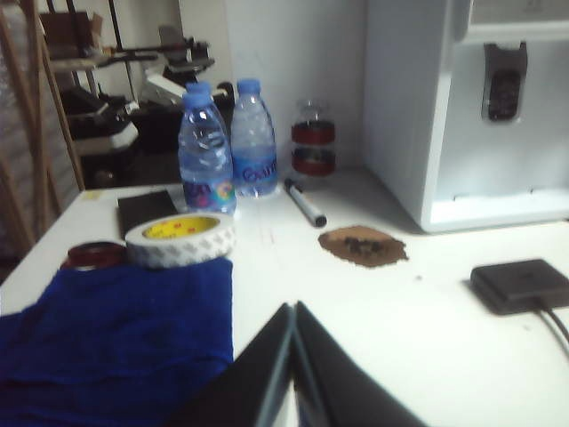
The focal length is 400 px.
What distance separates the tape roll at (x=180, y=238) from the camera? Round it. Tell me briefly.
Seen from the camera, the tape roll at (x=180, y=238) lies at a depth of 40 centimetres.

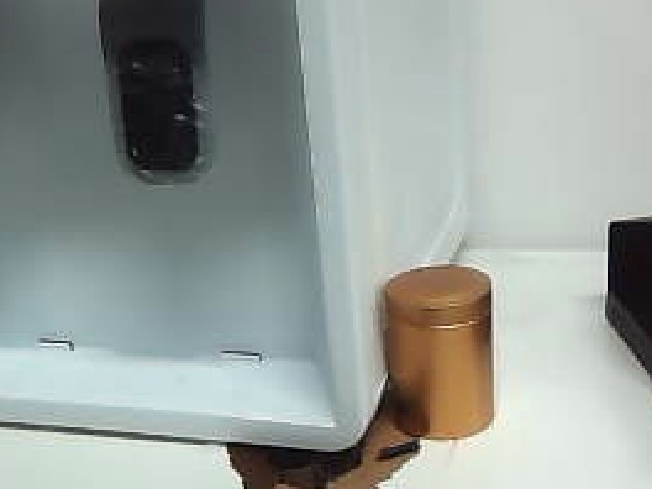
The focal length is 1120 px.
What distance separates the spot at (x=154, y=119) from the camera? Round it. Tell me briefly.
Seen from the camera, the spot at (x=154, y=119) lies at a depth of 43 centimetres.

